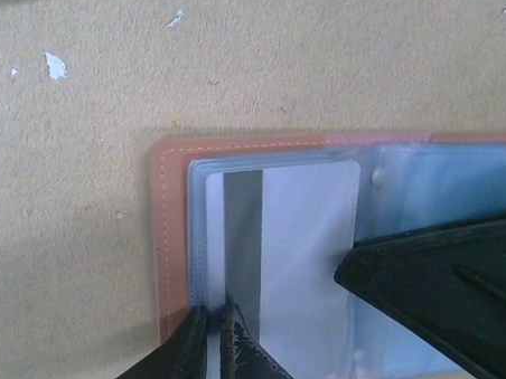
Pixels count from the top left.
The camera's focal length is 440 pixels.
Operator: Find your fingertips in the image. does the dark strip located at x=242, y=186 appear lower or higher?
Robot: Higher
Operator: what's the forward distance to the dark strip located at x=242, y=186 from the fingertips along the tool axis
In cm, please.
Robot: 2.6 centimeters
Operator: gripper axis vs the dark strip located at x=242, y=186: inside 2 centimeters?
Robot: Nope
